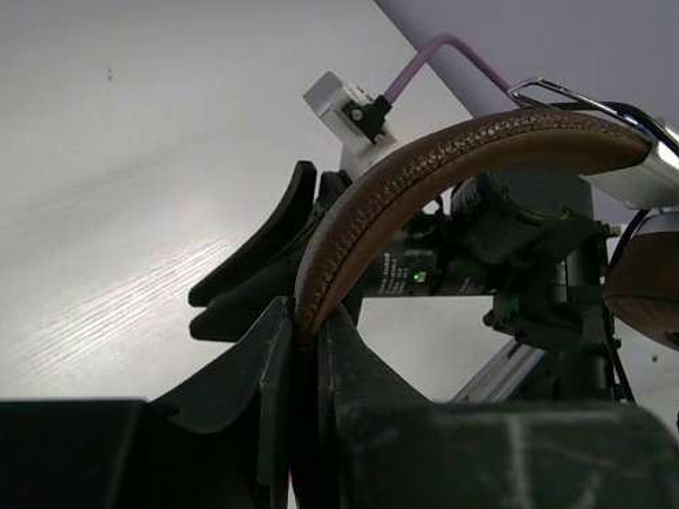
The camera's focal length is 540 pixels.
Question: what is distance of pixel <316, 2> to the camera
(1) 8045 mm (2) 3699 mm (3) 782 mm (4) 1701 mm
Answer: 3

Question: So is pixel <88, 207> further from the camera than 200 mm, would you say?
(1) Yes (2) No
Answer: 1

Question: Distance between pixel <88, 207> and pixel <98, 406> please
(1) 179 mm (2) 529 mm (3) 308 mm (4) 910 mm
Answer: 2

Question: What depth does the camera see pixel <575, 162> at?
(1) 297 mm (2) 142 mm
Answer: 2

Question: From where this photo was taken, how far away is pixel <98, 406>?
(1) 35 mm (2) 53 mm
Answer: 1

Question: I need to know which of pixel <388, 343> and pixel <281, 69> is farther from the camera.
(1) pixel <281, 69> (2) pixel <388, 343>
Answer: 1

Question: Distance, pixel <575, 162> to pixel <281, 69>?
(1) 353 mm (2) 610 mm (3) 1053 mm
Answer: 2

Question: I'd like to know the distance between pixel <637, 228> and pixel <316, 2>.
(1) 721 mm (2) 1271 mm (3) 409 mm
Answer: 1

